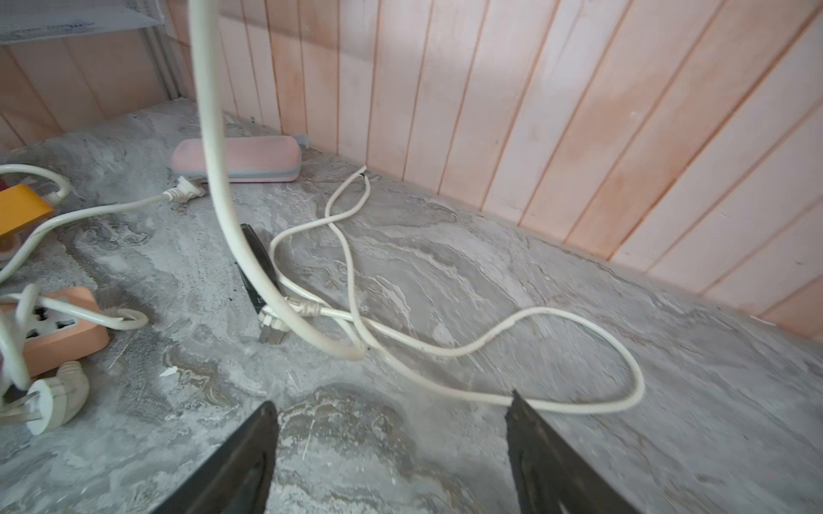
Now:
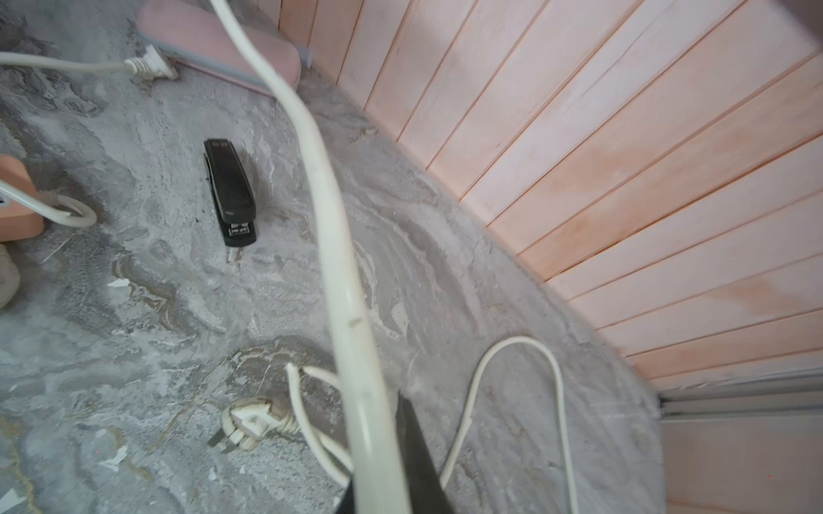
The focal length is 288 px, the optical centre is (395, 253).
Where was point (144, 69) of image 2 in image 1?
[178, 194]
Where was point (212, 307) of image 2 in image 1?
[251, 374]
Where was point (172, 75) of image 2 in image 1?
[201, 192]
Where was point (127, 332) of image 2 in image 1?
[178, 415]
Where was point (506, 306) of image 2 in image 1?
[565, 296]
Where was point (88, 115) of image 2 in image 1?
[141, 243]
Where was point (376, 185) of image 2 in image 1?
[390, 221]
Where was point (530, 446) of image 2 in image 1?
[659, 458]
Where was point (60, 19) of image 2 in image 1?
[121, 184]
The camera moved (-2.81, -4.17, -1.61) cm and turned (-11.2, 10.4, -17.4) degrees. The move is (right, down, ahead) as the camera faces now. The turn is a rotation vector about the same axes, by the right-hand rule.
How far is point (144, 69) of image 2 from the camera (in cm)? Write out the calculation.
Same point in image 1: (178, 194)
Lens distortion: small, but non-square pixels can throw off triangulation
Estimated depth ≈ 30.7 cm
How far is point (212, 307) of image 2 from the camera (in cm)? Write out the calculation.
Same point in image 1: (251, 374)
Lens distortion: small, but non-square pixels can throw off triangulation
Estimated depth ≈ 25.4 cm
